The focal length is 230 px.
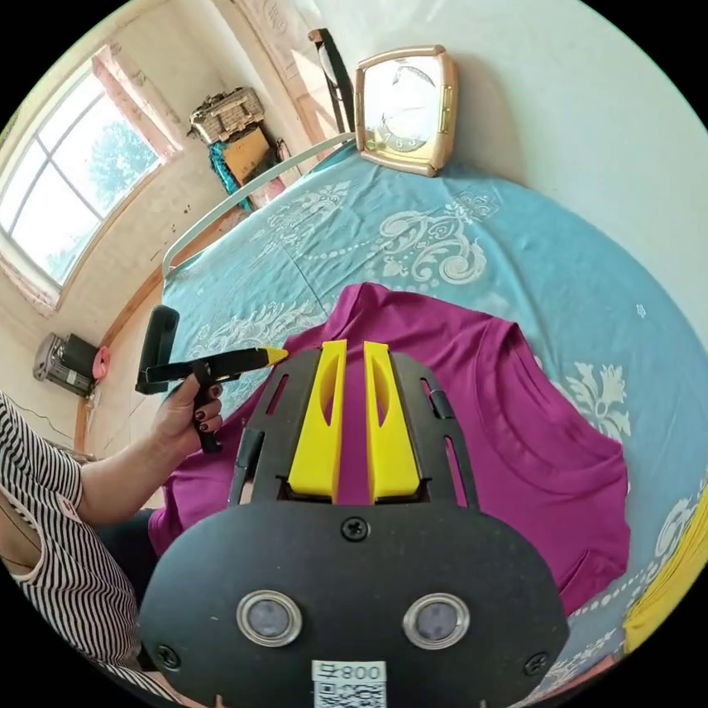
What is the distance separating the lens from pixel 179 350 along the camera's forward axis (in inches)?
18.19

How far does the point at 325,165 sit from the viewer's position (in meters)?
0.643

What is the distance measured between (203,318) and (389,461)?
57.1 cm

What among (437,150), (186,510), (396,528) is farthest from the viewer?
(437,150)

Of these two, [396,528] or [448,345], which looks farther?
[448,345]

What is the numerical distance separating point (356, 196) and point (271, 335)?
403 mm

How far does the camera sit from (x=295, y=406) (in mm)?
82

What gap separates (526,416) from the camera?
211 millimetres

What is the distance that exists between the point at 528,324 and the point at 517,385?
0.288 feet

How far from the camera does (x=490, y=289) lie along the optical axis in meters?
0.289

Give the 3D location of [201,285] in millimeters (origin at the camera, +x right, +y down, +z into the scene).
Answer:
(-437, -193, 558)

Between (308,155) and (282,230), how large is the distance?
34.7 centimetres

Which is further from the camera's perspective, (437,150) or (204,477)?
(437,150)

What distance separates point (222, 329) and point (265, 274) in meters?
0.153

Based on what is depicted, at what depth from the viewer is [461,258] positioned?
327mm

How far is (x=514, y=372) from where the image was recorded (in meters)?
0.234

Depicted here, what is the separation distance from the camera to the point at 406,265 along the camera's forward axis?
35.8cm

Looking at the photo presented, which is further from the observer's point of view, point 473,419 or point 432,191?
point 432,191

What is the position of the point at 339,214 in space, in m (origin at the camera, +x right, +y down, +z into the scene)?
(-0.034, -0.326, 0.483)

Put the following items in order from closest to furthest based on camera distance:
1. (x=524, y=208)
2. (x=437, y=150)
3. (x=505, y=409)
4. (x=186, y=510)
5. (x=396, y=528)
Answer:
(x=396, y=528)
(x=505, y=409)
(x=186, y=510)
(x=524, y=208)
(x=437, y=150)

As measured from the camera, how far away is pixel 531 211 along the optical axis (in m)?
0.316

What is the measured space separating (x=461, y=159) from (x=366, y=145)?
0.315 metres

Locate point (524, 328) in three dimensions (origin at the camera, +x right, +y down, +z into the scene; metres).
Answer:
(0.222, -0.032, 0.251)
